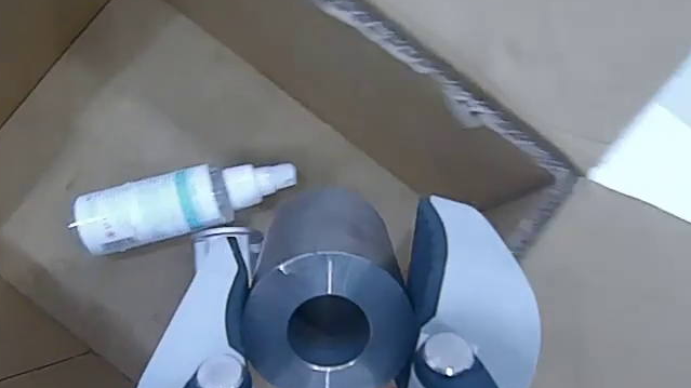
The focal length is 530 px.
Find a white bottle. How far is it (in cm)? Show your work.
Position in the image: (181, 199)
Edge pixels: (73, 230), (297, 173)
Apparent span = sqrt((297 - 73)^2 + (230 - 173)^2) = 231 px
True span ≈ 13.6 cm
Depth = focal length * true span / apparent span = 530 * 13.6 / 231 = 31.2 cm
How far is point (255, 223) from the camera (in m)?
0.356
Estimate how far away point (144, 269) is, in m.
0.350
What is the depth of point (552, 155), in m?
0.210
